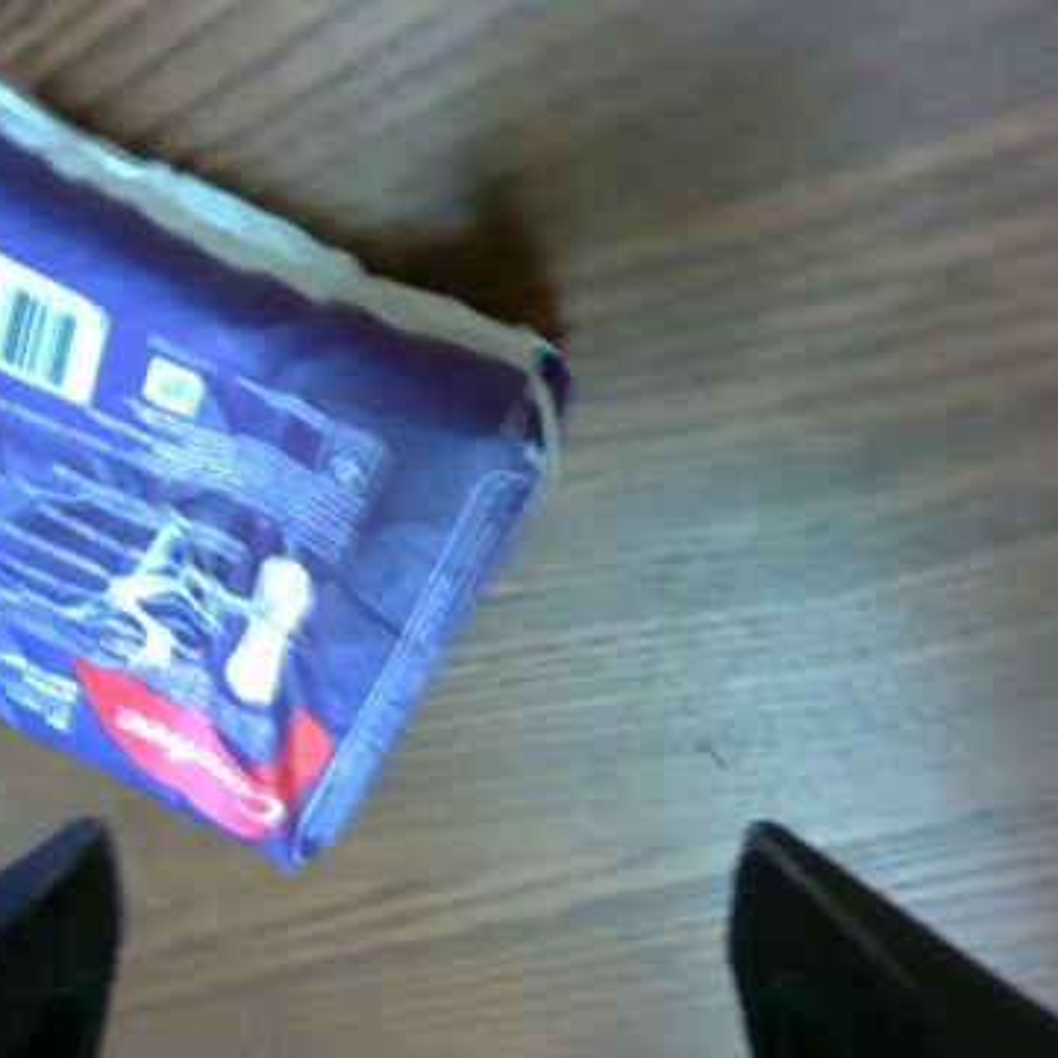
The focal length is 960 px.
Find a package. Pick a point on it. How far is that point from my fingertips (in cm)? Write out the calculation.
Where the fingertips would meet: at (418, 874), depth ≈ 9.5 cm
Package: at (210, 439), depth ≈ 16.6 cm
Forward = object depth − fingertip depth = 16.6 − 9.5 = 7.1 cm
Right of the fingertips ≈ -3.6 cm
Down from the fingertips ≈ -5.0 cm
Distance = √(forward² + right² + down²) = √(7.1² + (-3.6)² + (-5.0)²) = 9.4 cm
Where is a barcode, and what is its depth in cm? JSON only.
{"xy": [7, 312], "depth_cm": 16.3}
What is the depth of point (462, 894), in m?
0.288
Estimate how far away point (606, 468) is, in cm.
21.4
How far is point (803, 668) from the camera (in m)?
0.228
